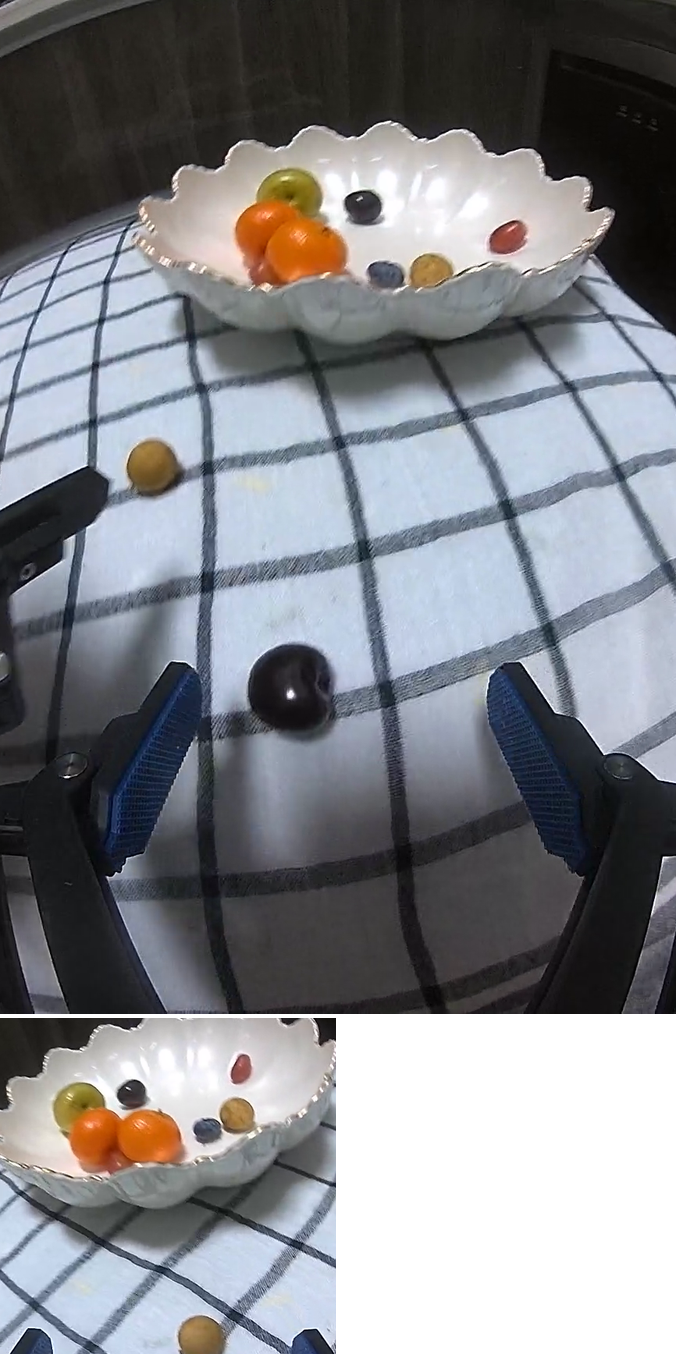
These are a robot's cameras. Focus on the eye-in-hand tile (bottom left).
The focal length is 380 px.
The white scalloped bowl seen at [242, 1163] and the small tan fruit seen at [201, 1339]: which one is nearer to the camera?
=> The small tan fruit.
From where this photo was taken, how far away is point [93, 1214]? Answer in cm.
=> 26.9cm.
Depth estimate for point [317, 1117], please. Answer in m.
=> 0.221m.
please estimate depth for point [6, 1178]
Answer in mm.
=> 330mm.
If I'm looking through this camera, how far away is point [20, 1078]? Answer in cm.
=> 34.1cm.
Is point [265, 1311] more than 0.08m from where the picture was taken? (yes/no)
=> Yes.
